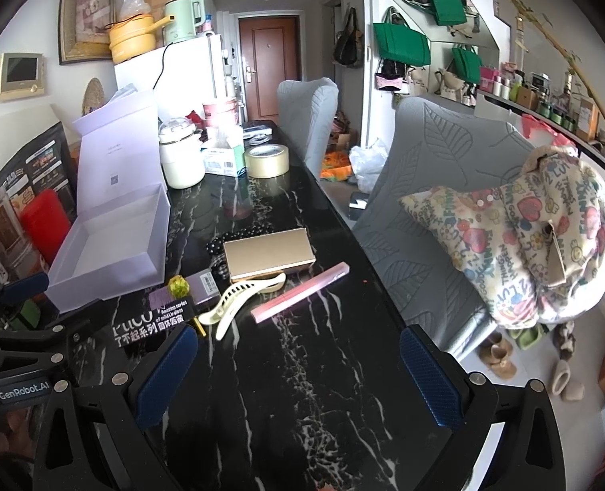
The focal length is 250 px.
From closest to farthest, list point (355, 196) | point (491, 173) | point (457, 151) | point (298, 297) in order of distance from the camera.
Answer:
point (298, 297) < point (491, 173) < point (457, 151) < point (355, 196)

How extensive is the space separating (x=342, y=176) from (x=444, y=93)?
130.3 centimetres

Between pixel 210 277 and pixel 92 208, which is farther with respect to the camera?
pixel 92 208

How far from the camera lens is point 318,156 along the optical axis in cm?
65.7

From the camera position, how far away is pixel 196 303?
26.1 cm

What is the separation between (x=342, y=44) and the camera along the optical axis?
1.620 m

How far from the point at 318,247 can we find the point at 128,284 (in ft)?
0.923

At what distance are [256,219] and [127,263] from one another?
0.221 m

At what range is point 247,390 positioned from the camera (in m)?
0.201

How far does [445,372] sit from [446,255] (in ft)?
1.182

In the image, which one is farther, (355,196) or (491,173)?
(355,196)

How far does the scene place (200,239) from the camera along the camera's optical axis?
14.76 inches

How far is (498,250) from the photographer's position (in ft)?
0.759

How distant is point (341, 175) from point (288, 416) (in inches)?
78.74

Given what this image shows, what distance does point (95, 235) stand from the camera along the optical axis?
15.56 inches

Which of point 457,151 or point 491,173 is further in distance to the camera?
point 457,151

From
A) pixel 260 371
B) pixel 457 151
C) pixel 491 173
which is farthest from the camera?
pixel 457 151

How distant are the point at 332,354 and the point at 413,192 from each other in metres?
0.362

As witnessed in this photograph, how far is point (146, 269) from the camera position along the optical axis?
28.1cm

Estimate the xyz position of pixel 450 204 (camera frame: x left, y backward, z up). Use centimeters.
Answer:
(-20.9, -30.0, 5.9)

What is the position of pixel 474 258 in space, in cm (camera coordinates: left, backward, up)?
(-21.5, -25.4, -1.4)

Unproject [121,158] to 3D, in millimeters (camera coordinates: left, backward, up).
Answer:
(389, -401, 191)

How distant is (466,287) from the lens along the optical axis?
324 millimetres
